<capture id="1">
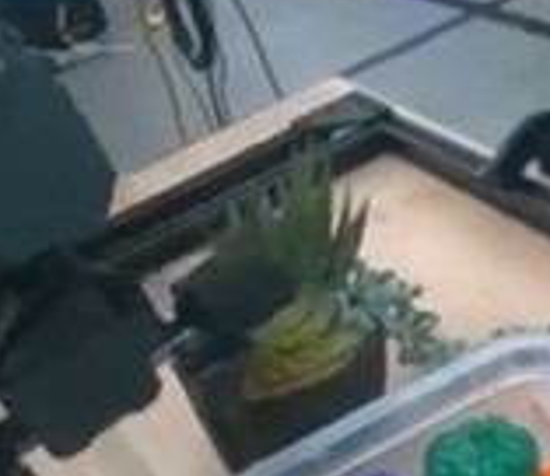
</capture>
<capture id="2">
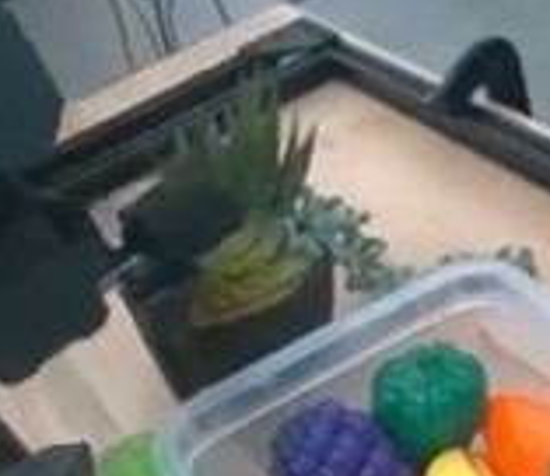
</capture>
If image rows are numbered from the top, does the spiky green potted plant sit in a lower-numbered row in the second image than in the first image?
Yes
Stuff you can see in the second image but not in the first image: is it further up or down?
Down
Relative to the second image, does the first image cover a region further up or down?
Up
